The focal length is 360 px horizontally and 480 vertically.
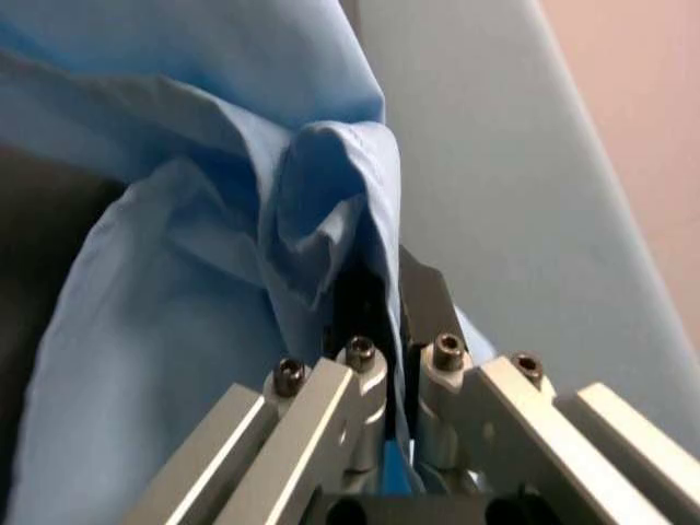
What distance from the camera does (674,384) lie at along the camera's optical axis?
419 millimetres

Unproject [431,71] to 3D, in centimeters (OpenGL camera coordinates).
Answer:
(17.3, 29.6, -72.2)

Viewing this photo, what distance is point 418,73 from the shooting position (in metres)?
0.74

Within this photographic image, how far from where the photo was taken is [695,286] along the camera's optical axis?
529 mm

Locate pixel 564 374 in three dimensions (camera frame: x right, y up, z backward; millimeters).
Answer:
(289, -109, -466)

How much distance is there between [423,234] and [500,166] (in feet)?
0.50

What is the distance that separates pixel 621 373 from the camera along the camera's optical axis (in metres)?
0.44

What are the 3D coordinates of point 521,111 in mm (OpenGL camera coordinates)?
(299, 198, -604)

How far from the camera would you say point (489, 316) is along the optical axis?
0.53 m

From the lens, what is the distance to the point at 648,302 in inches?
17.87

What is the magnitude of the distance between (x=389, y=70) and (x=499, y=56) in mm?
227

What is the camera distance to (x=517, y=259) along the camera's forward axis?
538 millimetres

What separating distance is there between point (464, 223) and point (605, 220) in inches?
7.70

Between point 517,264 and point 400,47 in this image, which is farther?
point 400,47

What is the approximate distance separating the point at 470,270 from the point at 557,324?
13.4 cm

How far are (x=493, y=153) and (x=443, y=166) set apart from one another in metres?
0.09

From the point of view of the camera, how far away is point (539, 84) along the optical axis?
1.986 feet

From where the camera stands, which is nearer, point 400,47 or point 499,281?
point 499,281

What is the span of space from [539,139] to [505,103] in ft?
0.27

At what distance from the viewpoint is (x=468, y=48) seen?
692 millimetres
